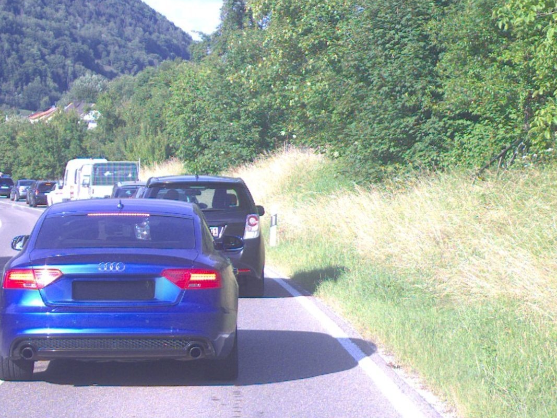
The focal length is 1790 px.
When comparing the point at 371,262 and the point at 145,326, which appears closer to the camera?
the point at 145,326

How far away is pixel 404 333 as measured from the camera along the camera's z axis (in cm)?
1705

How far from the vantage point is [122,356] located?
12.5 metres

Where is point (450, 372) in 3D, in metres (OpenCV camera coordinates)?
(1.30, 1.23, 13.52)

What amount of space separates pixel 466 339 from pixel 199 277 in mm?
4103

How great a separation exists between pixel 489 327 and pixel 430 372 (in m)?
1.85

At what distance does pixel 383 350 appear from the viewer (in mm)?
16565

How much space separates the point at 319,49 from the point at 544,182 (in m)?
24.6

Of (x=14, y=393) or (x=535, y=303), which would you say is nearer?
(x=14, y=393)

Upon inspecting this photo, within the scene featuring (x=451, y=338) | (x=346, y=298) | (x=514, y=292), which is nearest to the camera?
(x=451, y=338)

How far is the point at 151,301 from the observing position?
12.7 metres

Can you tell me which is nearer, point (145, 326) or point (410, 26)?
point (145, 326)

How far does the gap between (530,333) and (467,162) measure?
29.4 metres

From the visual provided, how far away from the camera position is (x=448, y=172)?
4595 centimetres

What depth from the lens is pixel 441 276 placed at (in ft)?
80.1

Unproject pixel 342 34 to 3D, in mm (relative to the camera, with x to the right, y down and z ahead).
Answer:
(1802, -4914, 50654)

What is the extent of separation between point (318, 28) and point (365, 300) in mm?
31440

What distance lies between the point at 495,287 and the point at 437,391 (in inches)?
227

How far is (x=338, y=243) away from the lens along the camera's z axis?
3265 cm

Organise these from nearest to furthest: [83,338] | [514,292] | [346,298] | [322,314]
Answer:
1. [83,338]
2. [514,292]
3. [322,314]
4. [346,298]

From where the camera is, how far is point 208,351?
12843mm

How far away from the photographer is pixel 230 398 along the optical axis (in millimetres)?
12698

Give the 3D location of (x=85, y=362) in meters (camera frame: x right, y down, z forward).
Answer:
(-1.38, 1.09, 12.80)
